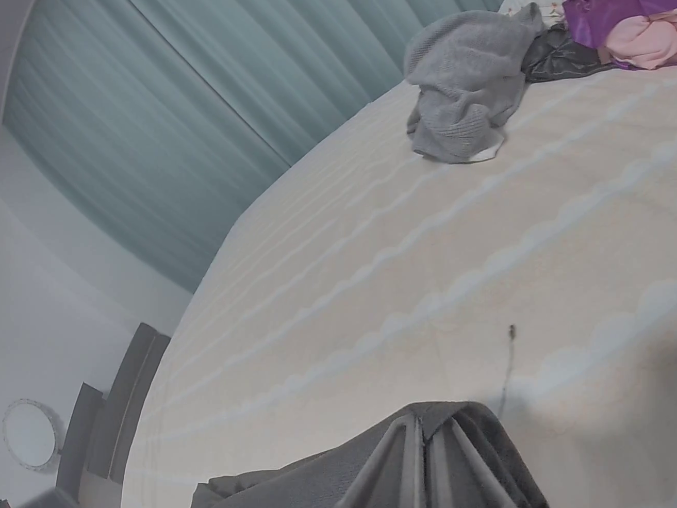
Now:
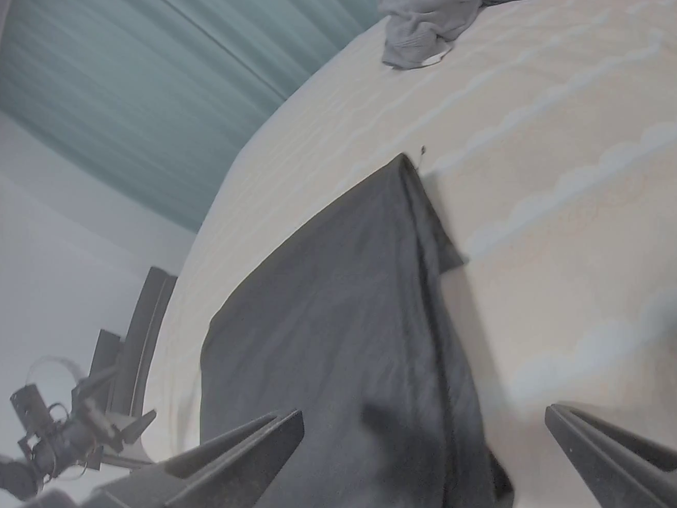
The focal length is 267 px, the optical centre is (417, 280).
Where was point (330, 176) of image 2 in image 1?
[351, 318]
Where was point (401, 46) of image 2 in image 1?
[445, 134]
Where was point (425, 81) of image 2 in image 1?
[481, 189]
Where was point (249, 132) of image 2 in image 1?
[251, 195]
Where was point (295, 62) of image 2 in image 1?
[300, 127]
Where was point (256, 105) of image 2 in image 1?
[258, 168]
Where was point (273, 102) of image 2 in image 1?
[277, 167]
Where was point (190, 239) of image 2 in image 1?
[184, 296]
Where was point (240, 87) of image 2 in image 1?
[244, 149]
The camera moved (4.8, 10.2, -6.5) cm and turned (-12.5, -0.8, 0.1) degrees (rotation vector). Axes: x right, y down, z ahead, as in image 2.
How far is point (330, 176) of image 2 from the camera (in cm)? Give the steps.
In image 1: (351, 318)
Lens distortion: too large to triangulate
Estimated depth ≈ 28.4 cm
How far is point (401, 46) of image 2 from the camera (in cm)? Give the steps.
In image 1: (445, 134)
Lens distortion: too large to triangulate
Estimated depth ≈ 26.1 cm
